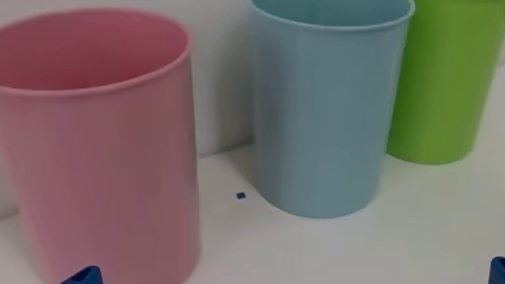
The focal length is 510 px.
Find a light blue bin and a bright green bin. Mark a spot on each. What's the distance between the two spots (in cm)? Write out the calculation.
Light blue bin: at (324, 98), depth ≈ 48.4 cm
Bright green bin: at (448, 60), depth ≈ 58.0 cm
Offset in the image plane ≈ 15.3 cm
Depth offset = 58.0 - 48.4 = 9.6 cm
Total distance = √(offset in the image plane² + depth offset²) = √(15.3² + 9.6²) = 18.1 cm
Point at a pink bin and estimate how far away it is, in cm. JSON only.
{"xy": [102, 156], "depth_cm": 36.2}
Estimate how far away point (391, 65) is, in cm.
49.5
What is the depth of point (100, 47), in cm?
47.1
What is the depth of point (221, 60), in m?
0.598
